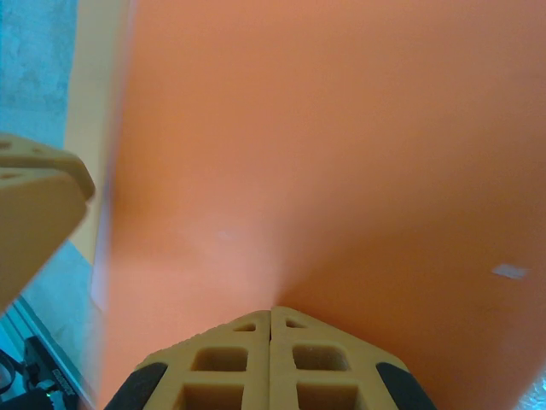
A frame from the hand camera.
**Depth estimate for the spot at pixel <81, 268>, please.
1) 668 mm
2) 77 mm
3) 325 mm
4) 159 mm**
3

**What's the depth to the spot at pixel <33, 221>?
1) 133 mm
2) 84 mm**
2

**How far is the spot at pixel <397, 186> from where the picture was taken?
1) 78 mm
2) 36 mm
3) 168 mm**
1

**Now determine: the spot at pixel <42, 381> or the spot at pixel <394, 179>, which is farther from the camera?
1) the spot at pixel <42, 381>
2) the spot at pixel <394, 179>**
1

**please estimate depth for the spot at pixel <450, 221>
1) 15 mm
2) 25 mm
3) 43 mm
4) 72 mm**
4

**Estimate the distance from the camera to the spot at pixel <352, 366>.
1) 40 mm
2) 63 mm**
2

